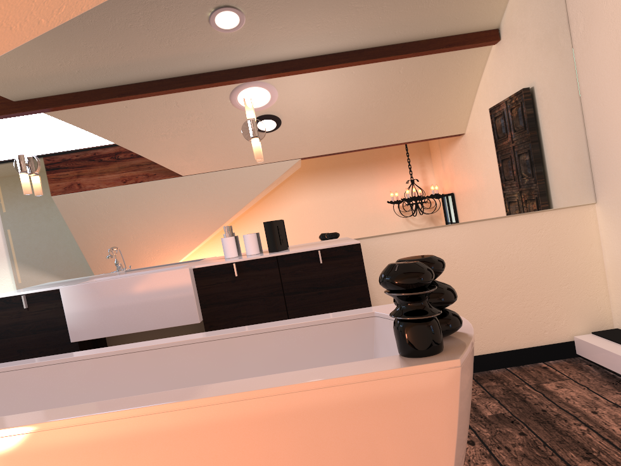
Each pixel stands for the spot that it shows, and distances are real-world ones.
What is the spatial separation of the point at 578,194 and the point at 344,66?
1.47 meters

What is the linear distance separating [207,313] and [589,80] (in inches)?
91.4

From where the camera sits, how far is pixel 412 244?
310 cm

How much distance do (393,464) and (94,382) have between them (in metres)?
1.12

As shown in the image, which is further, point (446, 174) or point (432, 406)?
point (446, 174)

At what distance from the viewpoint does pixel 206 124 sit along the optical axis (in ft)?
10.1

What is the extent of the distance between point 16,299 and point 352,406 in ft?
7.09

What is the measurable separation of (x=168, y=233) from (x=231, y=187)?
0.43 metres

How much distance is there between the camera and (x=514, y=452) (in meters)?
2.12

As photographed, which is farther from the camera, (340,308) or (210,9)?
(210,9)

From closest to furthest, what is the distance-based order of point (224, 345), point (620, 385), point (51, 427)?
1. point (51, 427)
2. point (224, 345)
3. point (620, 385)

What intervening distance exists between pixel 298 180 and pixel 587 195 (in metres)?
1.59

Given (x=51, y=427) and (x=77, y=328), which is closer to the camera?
(x=51, y=427)

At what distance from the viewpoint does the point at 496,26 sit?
10.2ft

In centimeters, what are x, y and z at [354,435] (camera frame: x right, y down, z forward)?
(9, 42, 116)

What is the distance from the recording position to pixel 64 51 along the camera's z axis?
3.06 meters

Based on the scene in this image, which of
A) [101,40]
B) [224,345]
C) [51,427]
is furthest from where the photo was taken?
[101,40]

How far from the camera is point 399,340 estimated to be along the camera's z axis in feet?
3.99

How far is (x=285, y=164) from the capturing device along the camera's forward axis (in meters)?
3.07

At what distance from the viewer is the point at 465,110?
3.09 meters

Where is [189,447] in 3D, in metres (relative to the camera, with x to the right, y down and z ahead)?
(-0.25, 0.45, 1.15)

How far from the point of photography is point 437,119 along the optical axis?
3.09 m

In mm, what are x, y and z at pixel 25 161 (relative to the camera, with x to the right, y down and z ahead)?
(-1533, -383, 3022)
